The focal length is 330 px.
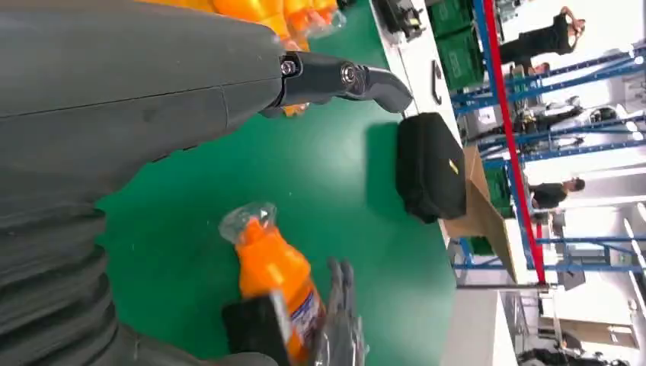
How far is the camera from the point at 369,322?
555 millimetres
